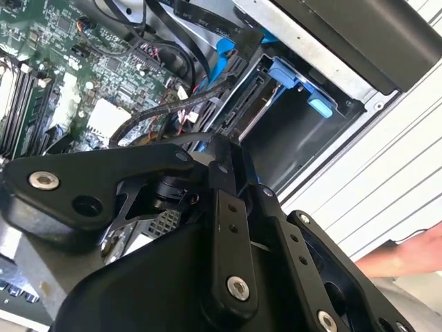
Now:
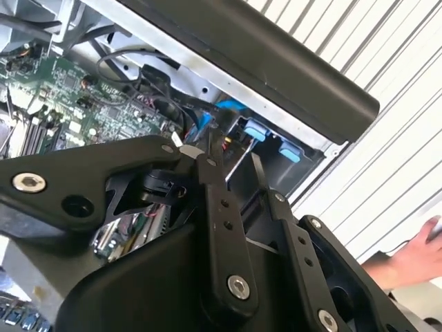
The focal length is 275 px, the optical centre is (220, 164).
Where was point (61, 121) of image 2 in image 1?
[55, 72]
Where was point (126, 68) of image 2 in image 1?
[128, 12]
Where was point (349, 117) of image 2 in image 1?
[404, 57]
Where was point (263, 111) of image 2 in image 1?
[295, 42]
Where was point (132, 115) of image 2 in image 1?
[135, 69]
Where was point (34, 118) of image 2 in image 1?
[24, 65]
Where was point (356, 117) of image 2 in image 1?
[413, 57]
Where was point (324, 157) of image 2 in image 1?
[364, 111]
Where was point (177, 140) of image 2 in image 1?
[184, 97]
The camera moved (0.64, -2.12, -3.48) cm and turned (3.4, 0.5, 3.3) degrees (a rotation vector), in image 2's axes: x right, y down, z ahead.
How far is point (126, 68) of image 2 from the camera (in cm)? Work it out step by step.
In image 1: (128, 12)
Lens distortion: small
Without the rotation = (128, 12) rotated by (-3.4, -0.5, -3.3) degrees = (120, 38)
Shift in y = 38 - 68 = -30 px
Pixels from centre = 38 - 164 = -126 px
Depth = (focal length * move down - pixels from centre * move ahead) / shift = (275 * (-2.12) - (-126) * (-3.48)) / (-30) = (-583 - 438.48) / (-30) = -1021.48 / (-30) = 34.0 cm
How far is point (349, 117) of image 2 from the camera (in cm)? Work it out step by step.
In image 1: (404, 57)
Lens distortion: small
Without the rotation = (404, 57) rotated by (-3.4, -0.5, -3.3) degrees = (391, 66)
Shift in y = 66 - 117 = -51 px
Pixels from centre = 66 - 164 = -98 px
Depth = (focal length * move down - pixels from centre * move ahead) / shift = (275 * (-2.12) - (-98) * (-3.48)) / (-51) = (-583 - 341.04) / (-51) = -924.04 / (-51) = 18.1 cm
